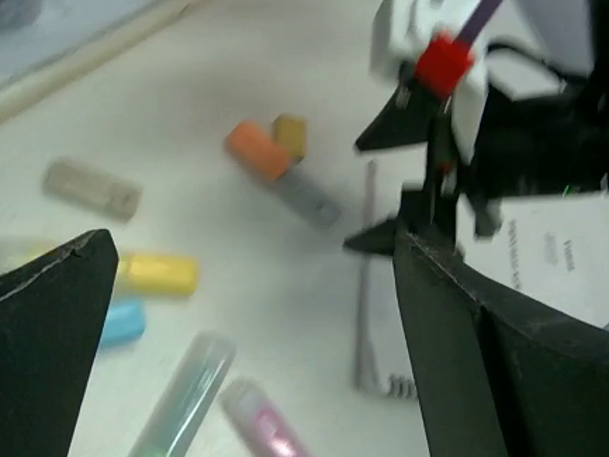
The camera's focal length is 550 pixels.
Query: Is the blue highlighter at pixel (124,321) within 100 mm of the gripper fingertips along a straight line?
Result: Nope.
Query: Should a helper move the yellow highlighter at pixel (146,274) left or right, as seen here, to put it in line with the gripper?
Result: Right.
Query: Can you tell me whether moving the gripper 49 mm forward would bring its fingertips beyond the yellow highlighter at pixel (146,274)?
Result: Nope.
